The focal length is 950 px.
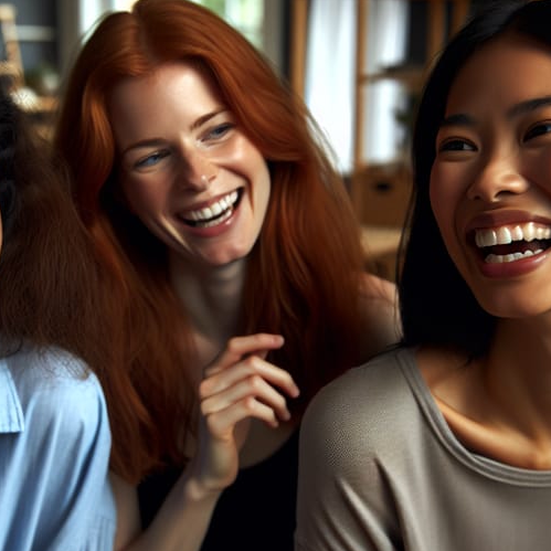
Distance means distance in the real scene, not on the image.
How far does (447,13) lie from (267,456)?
5.30m

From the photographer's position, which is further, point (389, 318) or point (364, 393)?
point (389, 318)

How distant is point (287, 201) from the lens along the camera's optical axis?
1637 mm

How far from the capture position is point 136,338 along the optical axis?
153 centimetres

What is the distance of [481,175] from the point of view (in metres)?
1.06

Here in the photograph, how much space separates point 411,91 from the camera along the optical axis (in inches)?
206

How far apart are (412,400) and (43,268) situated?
1.78ft

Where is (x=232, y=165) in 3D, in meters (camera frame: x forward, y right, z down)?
(1.50, -0.07, -0.17)

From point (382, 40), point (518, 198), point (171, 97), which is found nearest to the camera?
point (518, 198)

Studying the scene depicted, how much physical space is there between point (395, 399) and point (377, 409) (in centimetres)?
3

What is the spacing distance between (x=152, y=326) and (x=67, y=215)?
0.92 feet

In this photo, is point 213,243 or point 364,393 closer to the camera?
point 364,393

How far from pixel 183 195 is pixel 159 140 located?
0.09 metres

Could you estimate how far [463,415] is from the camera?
119 cm

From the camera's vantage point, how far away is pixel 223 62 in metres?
1.47

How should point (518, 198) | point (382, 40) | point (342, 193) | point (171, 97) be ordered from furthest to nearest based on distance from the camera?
point (382, 40), point (342, 193), point (171, 97), point (518, 198)

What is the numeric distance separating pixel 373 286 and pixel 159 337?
15.2 inches

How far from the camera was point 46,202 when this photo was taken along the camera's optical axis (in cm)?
133

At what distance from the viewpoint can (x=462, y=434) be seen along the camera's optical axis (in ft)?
3.86

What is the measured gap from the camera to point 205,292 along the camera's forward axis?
5.32 ft

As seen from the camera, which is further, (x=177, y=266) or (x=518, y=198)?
(x=177, y=266)

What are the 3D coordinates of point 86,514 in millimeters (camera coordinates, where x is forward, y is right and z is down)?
(1300, -262, 331)

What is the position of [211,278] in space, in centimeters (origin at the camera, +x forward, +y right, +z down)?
(160, -11, 1)
